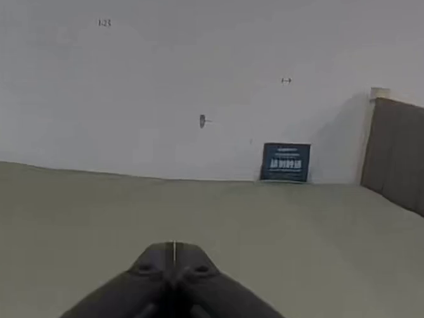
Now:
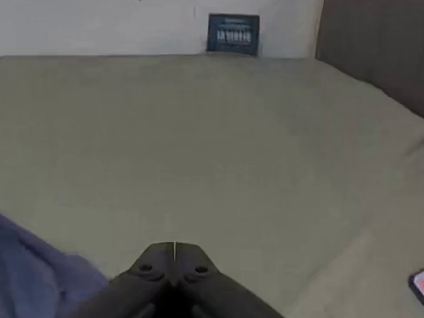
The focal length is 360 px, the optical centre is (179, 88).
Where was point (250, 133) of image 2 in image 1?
[314, 266]
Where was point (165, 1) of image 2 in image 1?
[224, 130]
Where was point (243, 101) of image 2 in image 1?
[304, 233]
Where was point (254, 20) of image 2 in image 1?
[305, 149]
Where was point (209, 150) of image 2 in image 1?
[281, 283]
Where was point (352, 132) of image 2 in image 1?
[402, 260]
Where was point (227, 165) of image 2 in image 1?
[299, 297]
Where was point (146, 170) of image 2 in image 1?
hidden
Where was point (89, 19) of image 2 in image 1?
[152, 142]
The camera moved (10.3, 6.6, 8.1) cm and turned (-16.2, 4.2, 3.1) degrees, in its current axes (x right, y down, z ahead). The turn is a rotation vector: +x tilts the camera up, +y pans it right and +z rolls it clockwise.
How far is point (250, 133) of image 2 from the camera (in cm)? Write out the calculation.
In image 1: (314, 266)
Lens distortion: too large to triangulate
Estimated depth ≈ 62.6 cm
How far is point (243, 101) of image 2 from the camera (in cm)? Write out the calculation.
In image 1: (304, 233)
Lens distortion: too large to triangulate
Estimated depth ≈ 75.5 cm
